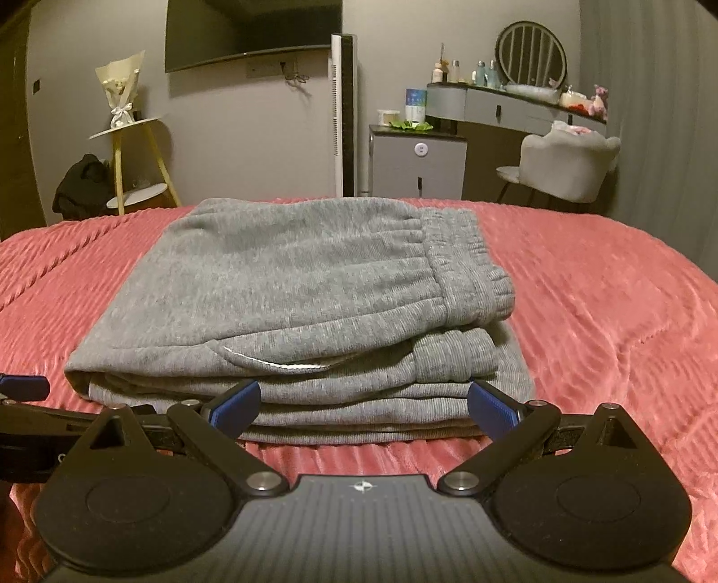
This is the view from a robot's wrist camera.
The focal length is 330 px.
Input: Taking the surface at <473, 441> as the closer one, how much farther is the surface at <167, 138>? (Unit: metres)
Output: 1.4
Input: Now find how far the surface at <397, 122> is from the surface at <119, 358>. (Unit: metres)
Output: 1.6
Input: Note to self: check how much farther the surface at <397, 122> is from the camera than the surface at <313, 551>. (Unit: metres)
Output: 1.4
